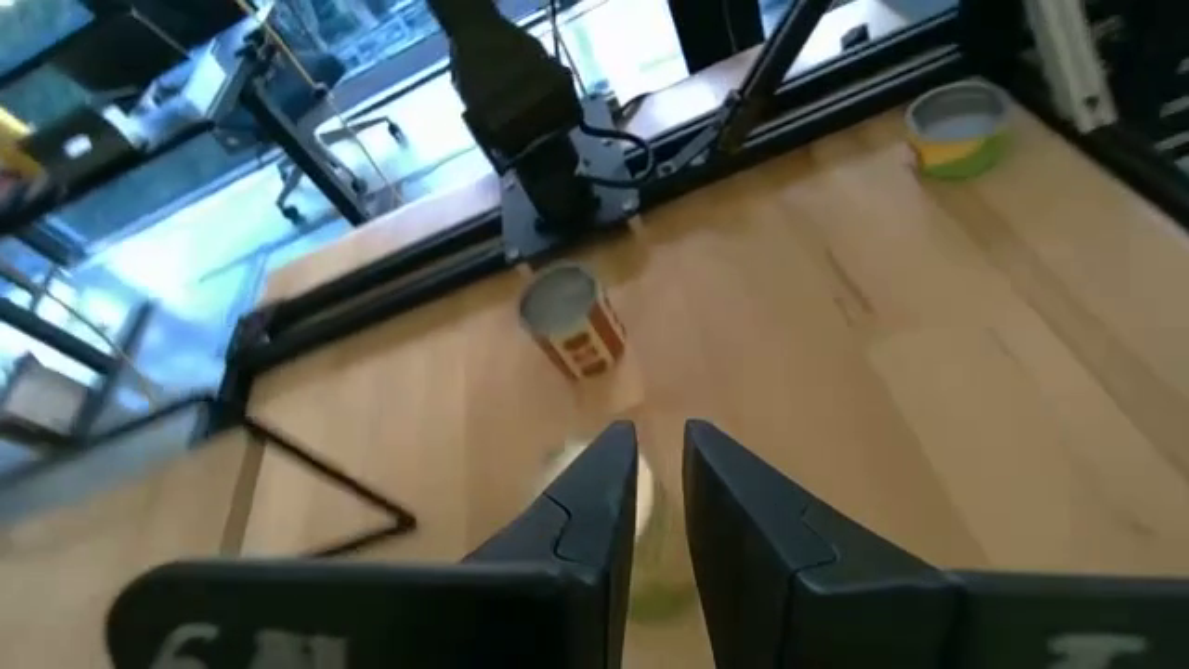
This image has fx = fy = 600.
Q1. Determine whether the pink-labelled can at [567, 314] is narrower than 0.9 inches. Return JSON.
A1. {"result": false}

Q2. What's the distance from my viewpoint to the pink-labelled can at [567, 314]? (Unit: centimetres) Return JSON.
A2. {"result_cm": 41.6}

